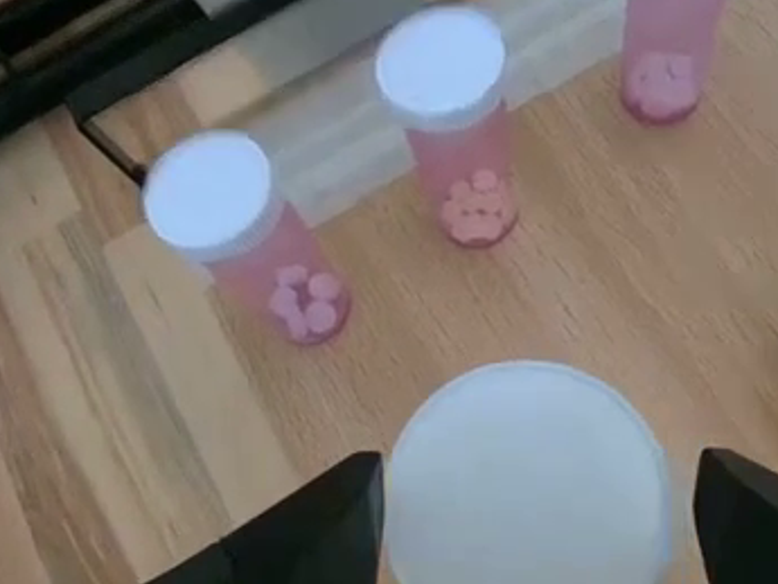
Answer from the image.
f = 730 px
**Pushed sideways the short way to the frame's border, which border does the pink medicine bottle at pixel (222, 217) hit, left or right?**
left

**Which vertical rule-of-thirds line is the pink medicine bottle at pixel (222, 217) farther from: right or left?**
right

